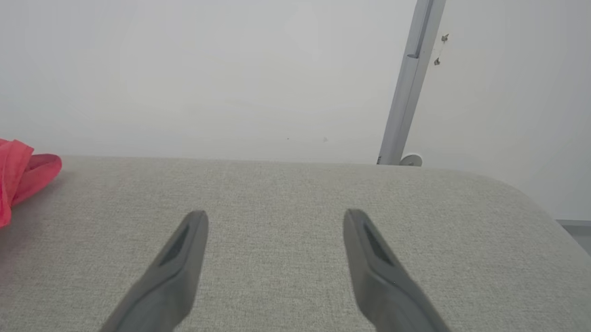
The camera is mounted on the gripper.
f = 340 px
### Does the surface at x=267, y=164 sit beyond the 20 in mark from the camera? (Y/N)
N

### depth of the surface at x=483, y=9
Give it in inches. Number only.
21.6

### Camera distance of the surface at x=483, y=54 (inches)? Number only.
23.3

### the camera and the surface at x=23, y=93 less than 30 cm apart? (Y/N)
N

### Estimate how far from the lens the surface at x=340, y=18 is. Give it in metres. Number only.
0.488

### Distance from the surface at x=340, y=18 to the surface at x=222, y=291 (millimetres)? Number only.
409

